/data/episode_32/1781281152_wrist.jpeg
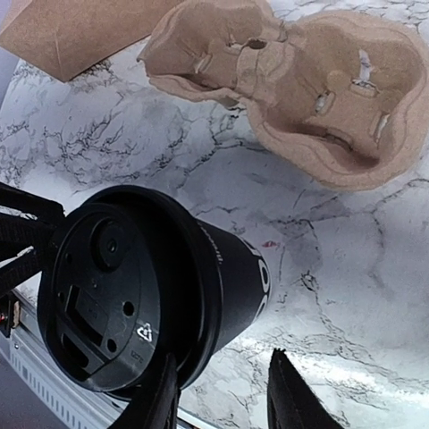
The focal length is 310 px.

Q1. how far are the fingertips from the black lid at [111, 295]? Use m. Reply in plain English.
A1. Close to 0.045 meters.

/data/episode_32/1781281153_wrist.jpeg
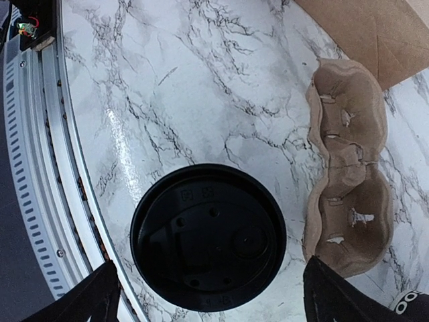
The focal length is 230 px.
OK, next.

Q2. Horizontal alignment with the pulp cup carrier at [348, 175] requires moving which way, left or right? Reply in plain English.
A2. Easy: right.

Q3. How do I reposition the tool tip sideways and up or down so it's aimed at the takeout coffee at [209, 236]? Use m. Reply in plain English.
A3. 0.001 meters to the left and 0.004 meters up.

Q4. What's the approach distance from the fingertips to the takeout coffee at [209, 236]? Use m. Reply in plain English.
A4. Something like 0.022 meters.

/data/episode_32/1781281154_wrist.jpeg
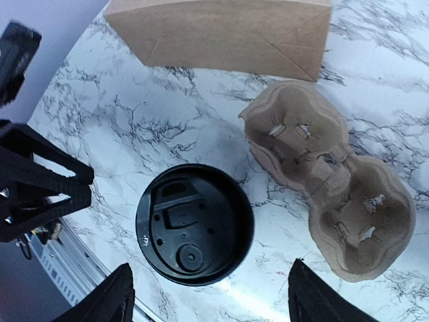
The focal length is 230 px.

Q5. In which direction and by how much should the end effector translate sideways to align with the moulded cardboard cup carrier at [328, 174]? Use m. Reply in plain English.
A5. I'd say 0.111 meters to the right.

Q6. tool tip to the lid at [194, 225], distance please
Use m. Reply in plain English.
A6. My estimate: 0.053 meters.

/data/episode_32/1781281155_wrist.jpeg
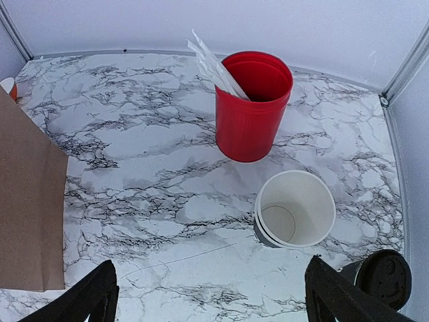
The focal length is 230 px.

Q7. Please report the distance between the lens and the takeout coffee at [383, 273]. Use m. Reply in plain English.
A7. It's roughly 0.191 meters from the lens.

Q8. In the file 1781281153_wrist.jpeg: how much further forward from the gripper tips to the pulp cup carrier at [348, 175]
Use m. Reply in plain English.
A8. About 0.101 meters.

